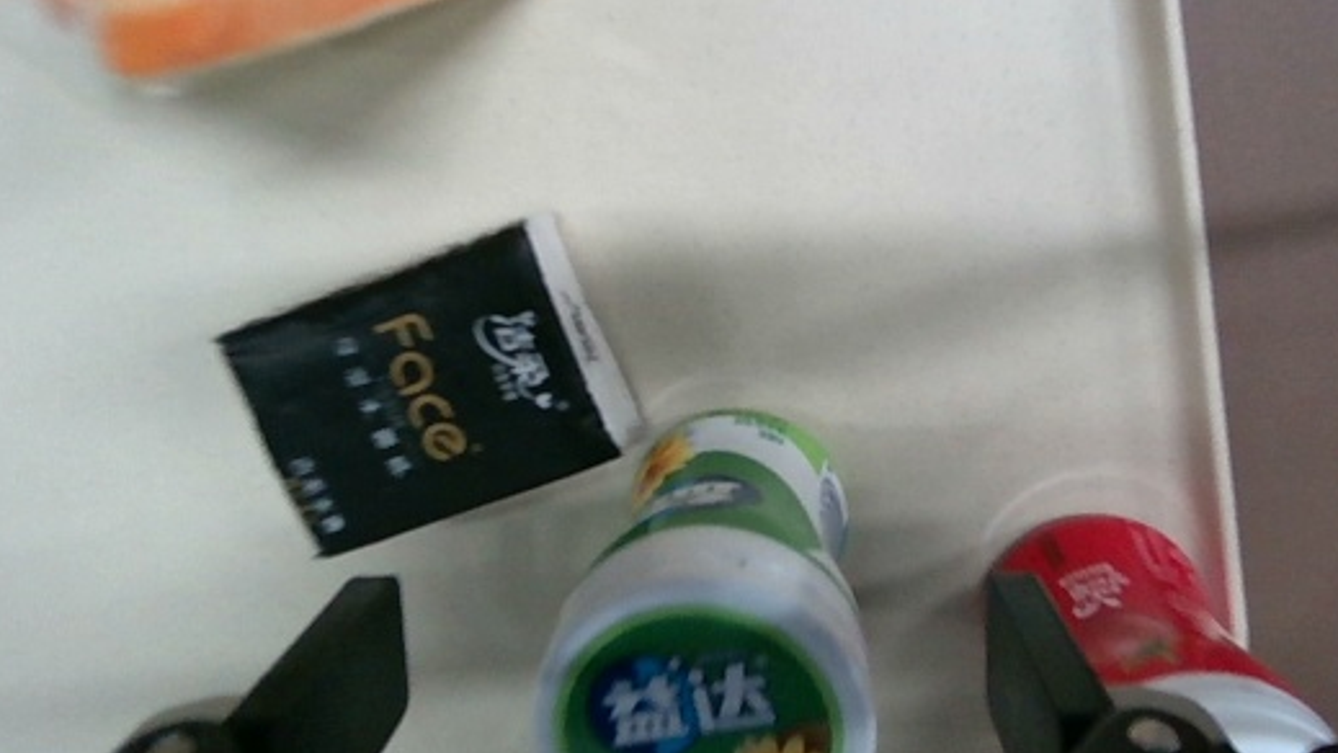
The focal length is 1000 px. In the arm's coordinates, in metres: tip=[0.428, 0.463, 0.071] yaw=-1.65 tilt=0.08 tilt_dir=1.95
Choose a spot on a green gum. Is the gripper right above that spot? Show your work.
Green gum: pixel (710, 640)
Spot straight below the gripper: (704, 585)
Offset right in the picture ≈ 0.001 m
Offset up in the picture ≈ -0.005 m
Picture right, in the arm's axes = (cos(yaw), sin(yaw)) = (cos(-1.65), sin(-1.65)) = (-0.079, -0.997)
Picture up, in the arm's axes = (-sin(yaw), cos(yaw)) = (0.997, -0.079)
Move = offset right * picture right + offset up * picture up = 0.001 * (-0.079, -0.997) + (-0.005) * (0.997, -0.079) = (-0.005, -0.001) m
Target = tip + move = (0.428, 0.463) + (-0.005, -0.001) = (0.423, 0.462) m
Length of the move = sqrt((-0.005)^2 + (-0.001)^2) = 0.005 m
Lined up (within 0.02 m)? 0.005 < 0.02, so yes
